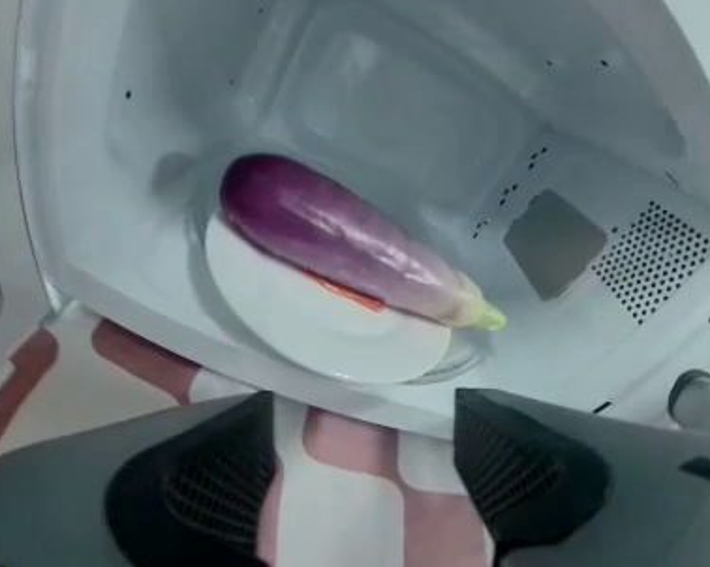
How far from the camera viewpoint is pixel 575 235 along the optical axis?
189 mm

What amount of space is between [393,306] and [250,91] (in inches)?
9.67

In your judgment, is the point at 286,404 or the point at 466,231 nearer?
the point at 286,404

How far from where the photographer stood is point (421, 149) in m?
0.288

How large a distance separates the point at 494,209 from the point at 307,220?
0.834 ft

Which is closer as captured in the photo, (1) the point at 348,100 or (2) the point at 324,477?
(2) the point at 324,477

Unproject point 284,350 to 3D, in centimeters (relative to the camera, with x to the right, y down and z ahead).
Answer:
(-3.1, 3.0, 12.3)

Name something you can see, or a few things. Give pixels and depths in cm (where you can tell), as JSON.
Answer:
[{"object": "purple eggplant", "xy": [335, 235], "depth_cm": 12.9}, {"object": "open white microwave", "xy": [645, 57]}, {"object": "white plate", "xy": [308, 320], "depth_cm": 14.1}]

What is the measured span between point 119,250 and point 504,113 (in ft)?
1.141

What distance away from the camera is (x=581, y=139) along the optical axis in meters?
0.200

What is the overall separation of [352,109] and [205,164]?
0.167 m

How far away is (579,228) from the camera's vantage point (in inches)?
7.38

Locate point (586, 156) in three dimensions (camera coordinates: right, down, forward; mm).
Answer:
(209, -110, 195)

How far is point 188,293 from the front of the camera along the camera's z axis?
0.125 m

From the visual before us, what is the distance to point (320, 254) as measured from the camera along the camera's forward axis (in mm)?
134

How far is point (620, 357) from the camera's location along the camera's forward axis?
0.431 ft

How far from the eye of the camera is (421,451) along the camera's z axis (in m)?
0.181

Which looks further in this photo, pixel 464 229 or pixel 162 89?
pixel 464 229
